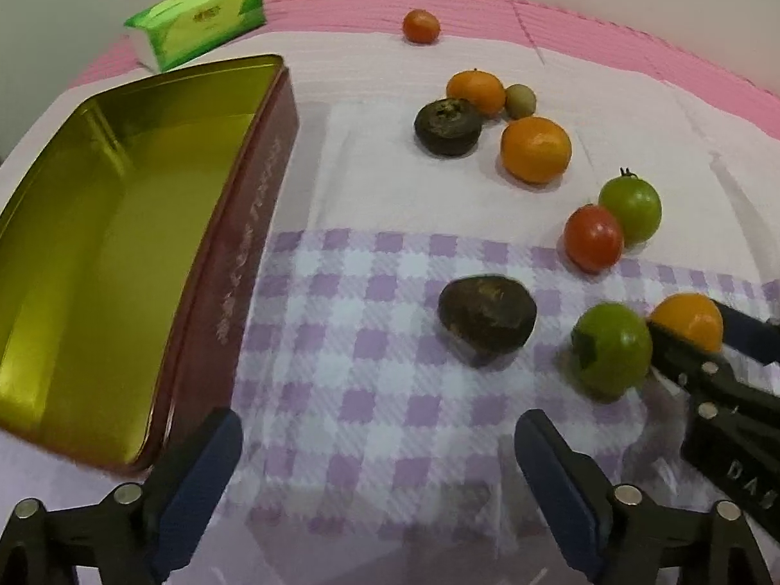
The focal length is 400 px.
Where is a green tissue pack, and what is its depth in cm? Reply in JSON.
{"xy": [196, 21], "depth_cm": 28.7}
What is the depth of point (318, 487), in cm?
13.7
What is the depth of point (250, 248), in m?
0.17
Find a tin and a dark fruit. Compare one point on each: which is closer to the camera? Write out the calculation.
Tin: pixel (55, 267), depth ≈ 19.5 cm
Dark fruit: pixel (486, 313), depth ≈ 14.1 cm
Comparison: 14.1 < 19.5
Answer: dark fruit
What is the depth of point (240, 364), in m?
0.16
